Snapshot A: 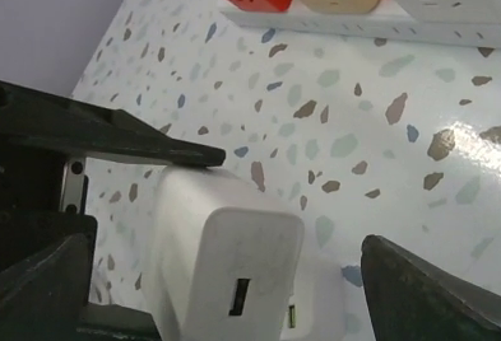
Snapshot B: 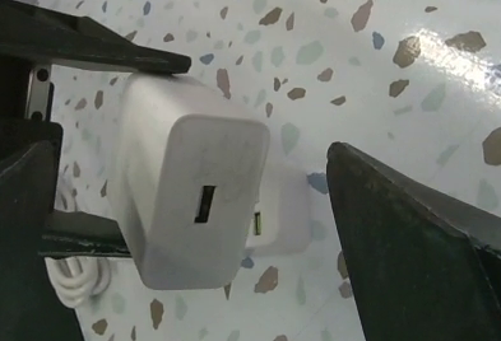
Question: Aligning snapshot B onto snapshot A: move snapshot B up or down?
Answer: down

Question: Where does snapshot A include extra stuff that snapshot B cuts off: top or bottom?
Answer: top

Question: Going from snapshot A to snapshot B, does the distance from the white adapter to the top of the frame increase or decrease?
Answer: decrease

